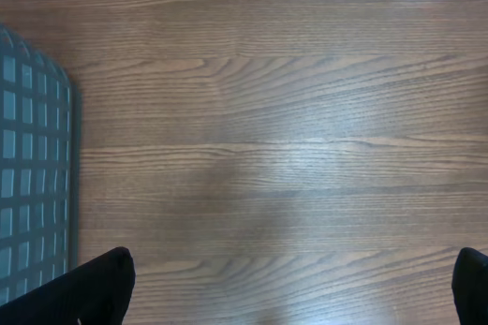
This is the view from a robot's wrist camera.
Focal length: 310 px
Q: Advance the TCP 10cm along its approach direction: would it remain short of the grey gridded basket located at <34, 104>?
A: Yes
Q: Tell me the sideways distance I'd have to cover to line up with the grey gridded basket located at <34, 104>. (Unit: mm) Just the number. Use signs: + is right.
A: -276
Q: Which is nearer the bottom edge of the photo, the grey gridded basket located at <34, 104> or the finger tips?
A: The finger tips
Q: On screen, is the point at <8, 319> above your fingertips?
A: No
